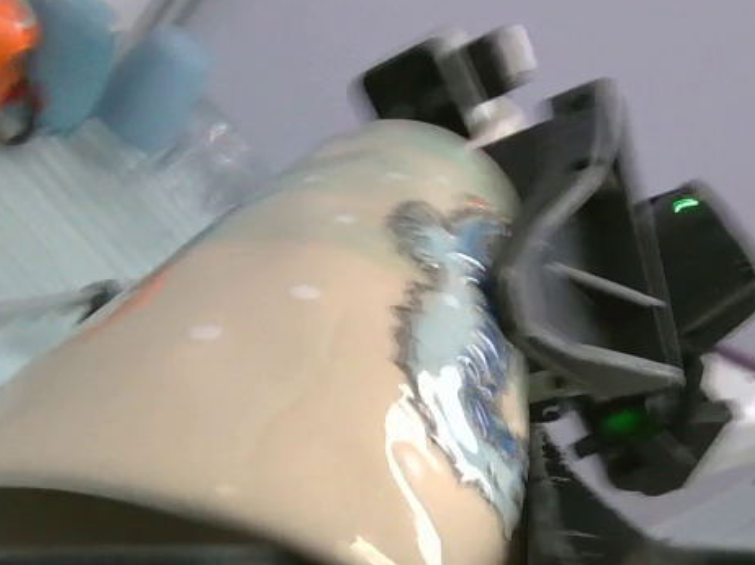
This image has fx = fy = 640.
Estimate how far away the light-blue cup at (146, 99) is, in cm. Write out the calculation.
Real size ≈ 11.6 cm
Edge pixels: (120, 139), (189, 36)
Apparent size = √((189 − 120)² + (139 − 36)²) = 124 px
Distance from the camera = focal length × real size / apparent size = 640 × 11.6 / 124 = 59.9 cm
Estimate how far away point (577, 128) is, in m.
0.199
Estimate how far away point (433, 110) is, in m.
0.250
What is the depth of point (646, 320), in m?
0.191
